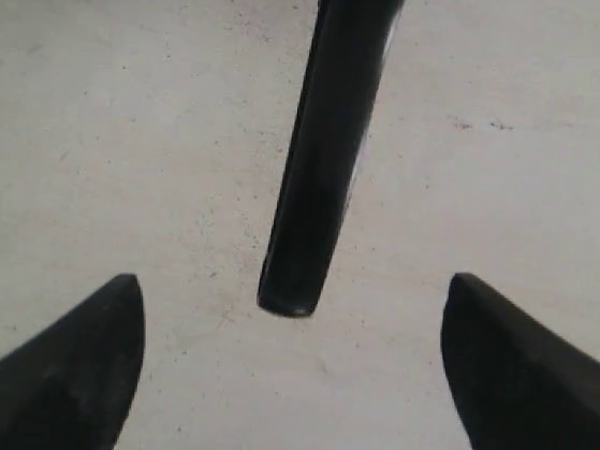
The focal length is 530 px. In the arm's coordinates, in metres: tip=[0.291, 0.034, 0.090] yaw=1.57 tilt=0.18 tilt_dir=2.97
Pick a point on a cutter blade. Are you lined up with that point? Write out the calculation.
Cutter blade: at (334, 127)
Spot straight below the gripper: (286, 204)
Gap right in the image: about 0.005 m
Gap up in the image: about 0.043 m
Image right, in the arm's axes = (cos(yaw), sin(yaw)) = (cos(1.57), sin(1.57)) = (0.001, 1.000)
Image up, in the arm's axes = (-sin(yaw), cos(yaw)) = (-1.000, 0.001)
Move = gap right * image right + gap up * image up = 0.005 * (0.001, 1.000) + 0.043 * (-1.000, 0.001) = (-0.043, 0.005) m
New position = tip + move = (0.291, 0.034) + (-0.043, 0.005) = (0.248, 0.039) m
Distance to move = sqrt((-0.043)^2 + 0.005^2) = 0.043 m
Lined up (within 0.02 m)? 0.043 >= 0.02, so no
